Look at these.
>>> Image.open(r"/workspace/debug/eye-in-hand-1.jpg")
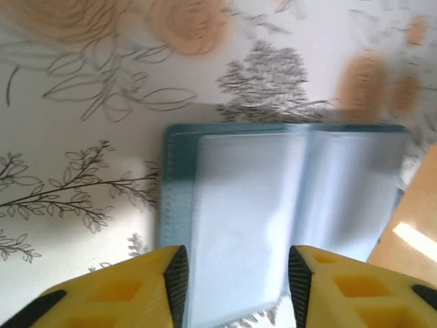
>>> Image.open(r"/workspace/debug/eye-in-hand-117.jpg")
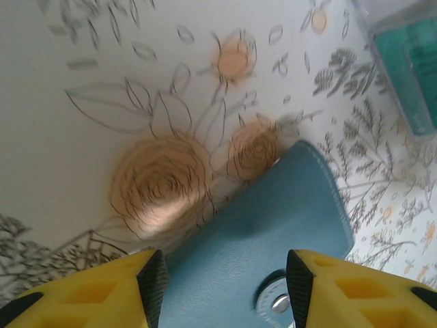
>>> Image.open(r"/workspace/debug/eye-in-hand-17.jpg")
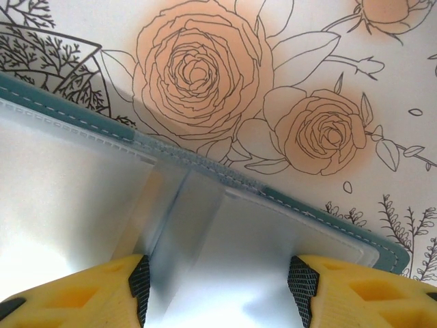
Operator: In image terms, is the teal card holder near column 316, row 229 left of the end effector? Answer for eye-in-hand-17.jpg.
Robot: No.
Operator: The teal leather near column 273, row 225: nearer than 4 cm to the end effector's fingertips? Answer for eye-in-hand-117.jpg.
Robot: Yes.
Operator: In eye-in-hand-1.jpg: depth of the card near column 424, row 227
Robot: 12.7 cm.
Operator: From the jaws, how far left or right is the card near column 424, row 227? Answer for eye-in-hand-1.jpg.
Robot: 8.6 cm to the right.
